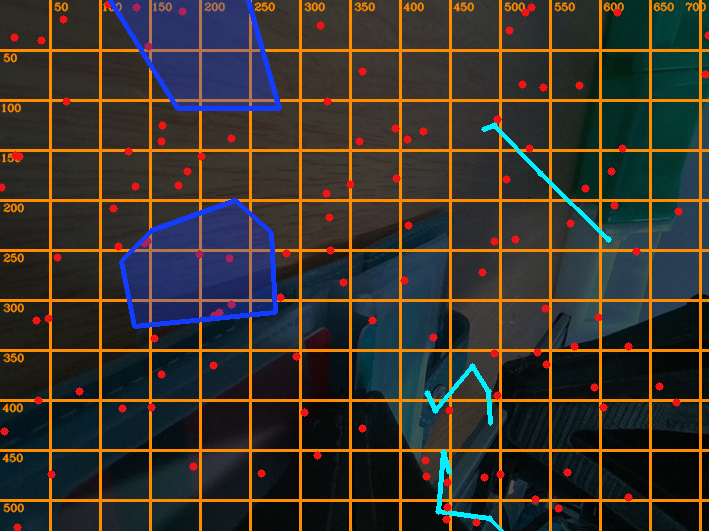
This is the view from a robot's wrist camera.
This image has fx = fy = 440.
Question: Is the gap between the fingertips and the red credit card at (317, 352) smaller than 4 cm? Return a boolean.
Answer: True

